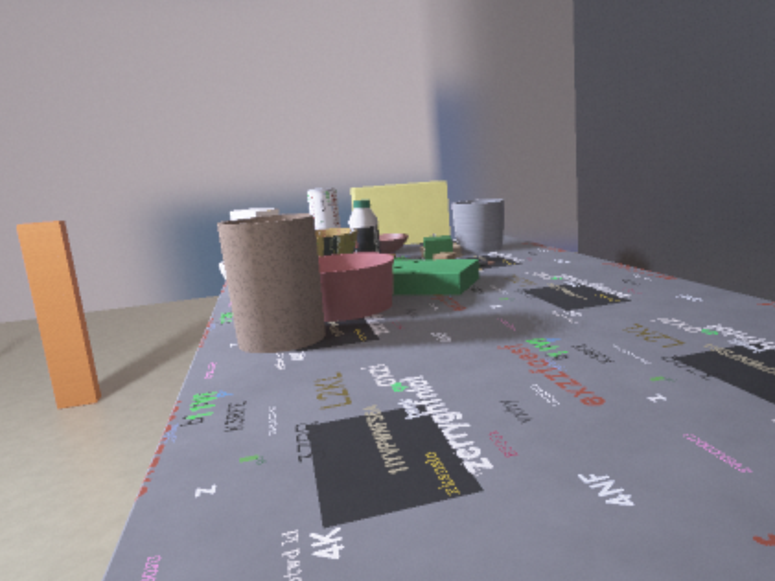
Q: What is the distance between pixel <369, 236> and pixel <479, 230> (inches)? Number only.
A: 7.7
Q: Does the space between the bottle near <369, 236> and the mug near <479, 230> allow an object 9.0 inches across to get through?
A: no
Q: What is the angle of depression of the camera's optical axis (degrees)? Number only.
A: 12
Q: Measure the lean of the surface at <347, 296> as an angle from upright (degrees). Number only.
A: 7
